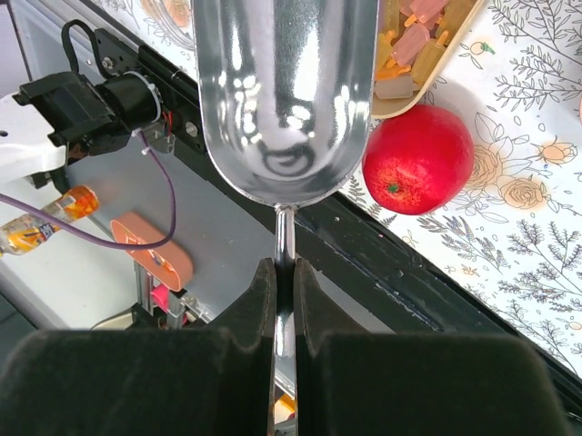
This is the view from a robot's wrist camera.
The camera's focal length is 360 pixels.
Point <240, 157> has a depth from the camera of 119 millimetres.
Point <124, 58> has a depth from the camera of 439 millimetres.
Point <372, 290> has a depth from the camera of 432 millimetres.
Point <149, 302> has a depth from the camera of 942 millimetres.
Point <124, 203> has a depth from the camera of 712 millimetres.
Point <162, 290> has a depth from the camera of 845 millimetres.
